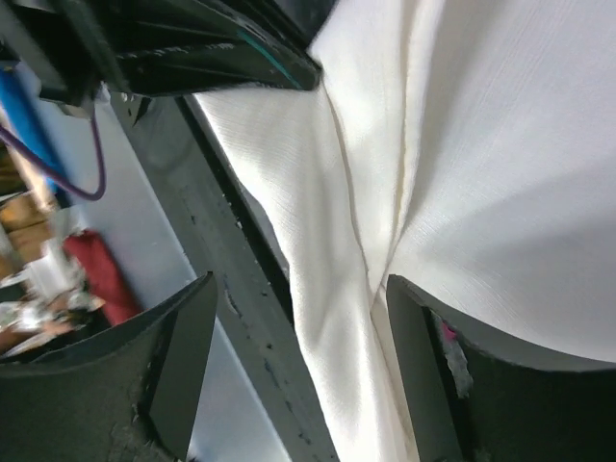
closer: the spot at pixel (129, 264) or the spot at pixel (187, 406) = the spot at pixel (187, 406)
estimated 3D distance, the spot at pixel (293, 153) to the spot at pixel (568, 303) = 5.0 inches
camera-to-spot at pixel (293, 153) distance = 7.1 inches
